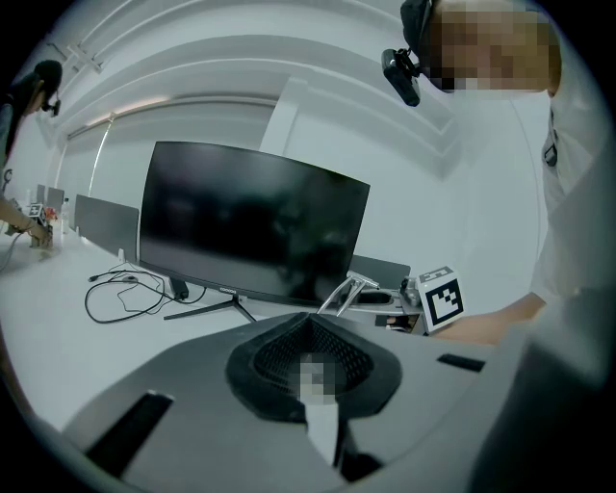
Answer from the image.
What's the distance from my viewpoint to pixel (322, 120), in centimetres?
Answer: Its depth is about 53.0 centimetres.
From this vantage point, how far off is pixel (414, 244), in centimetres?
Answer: It's roughly 66.1 centimetres from the lens.
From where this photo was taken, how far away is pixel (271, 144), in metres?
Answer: 0.492 metres or so.
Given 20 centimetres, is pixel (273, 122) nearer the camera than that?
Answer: no
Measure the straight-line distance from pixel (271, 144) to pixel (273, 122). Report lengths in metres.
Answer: My estimate is 0.110 metres.
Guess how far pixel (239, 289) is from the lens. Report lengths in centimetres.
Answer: Around 35.6 centimetres.
